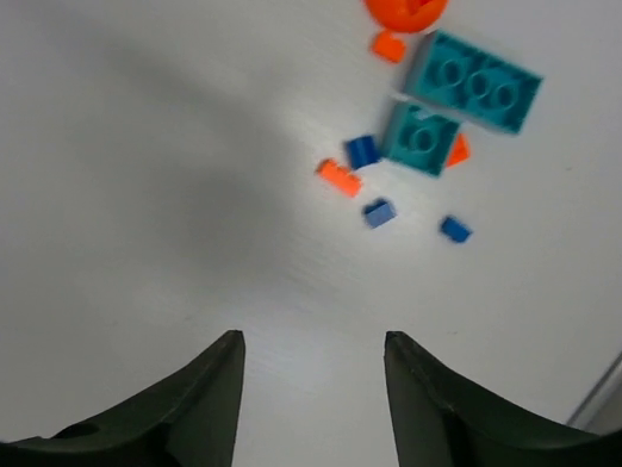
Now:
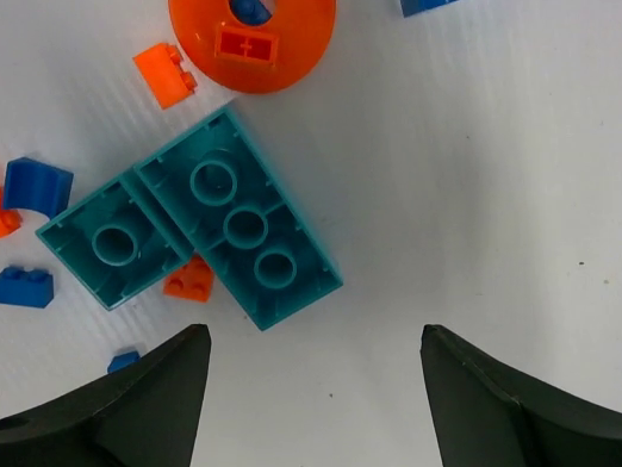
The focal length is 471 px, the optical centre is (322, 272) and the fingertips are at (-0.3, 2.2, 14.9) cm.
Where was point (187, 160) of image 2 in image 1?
[436, 68]
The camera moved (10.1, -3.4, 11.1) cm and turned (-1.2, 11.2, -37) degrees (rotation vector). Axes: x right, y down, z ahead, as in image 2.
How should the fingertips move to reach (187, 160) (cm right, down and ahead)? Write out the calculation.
In image 1: (436, 68)
Lens distortion: small
With the camera's turn undone = (436, 68) rotated by (1.2, -11.2, 37) degrees = (446, 145)
Shift in x = 446 - 187 = 259 px
Pixels from centre = 446 - 322 = 124 px
Depth = (focal length * move right - pixels from centre * move ahead) / shift = (471 * 10.1 - 124 * 11.1) / 259 = (4757.1 - 1376.4) / 259 = 3380.7 / 259 = 13.1 cm
Right of the camera = (x - centre x) * depth / focal length = (187 - 322) * 13.1 / 471 = -3.8 cm
Down from the camera = (y - centre y) * depth / focal length = (160 - 272) * 13.1 / 471 = -3.1 cm
From the fingertips = (right, down, depth) - fingertips = (-3.8, -3.1, 13.1) - (-0.3, 2.2, 14.9) = (-3.5, -5.3, -1.8) cm
If I closed now, would that point be between the fingertips? no
